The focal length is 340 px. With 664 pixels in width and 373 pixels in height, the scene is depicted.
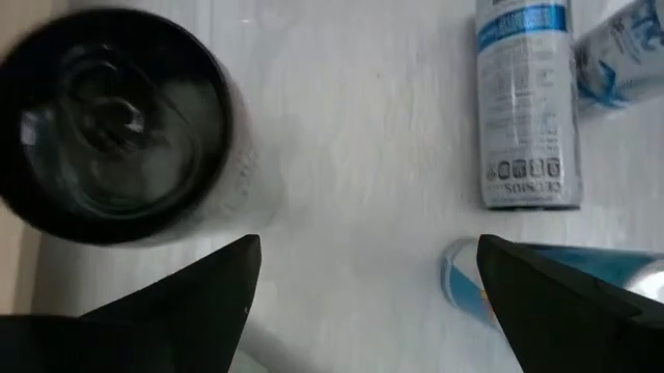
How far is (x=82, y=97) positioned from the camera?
0.255 feet

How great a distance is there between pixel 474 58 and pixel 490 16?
42 millimetres

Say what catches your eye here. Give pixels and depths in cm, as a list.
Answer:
- black-topped can (114,123): 8.0 cm

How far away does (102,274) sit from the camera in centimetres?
21.5

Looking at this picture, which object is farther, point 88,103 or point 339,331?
point 339,331

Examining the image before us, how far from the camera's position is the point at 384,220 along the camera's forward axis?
0.237m

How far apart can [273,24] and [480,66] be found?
0.488ft

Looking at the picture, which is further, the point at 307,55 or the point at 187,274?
the point at 307,55

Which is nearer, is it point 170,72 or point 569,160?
point 170,72

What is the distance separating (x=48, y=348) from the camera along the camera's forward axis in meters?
0.037

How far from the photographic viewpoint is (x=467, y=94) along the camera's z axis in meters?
0.252

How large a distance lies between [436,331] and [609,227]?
0.157m

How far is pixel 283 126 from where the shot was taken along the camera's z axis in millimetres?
236

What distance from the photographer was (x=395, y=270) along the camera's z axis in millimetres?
234

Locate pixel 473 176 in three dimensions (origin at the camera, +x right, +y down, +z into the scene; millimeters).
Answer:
(102, -10, 246)

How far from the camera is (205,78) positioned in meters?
0.080

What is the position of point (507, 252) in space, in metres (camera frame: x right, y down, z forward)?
(0.046, 0.017, 0.089)

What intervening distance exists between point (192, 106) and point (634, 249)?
1.053ft
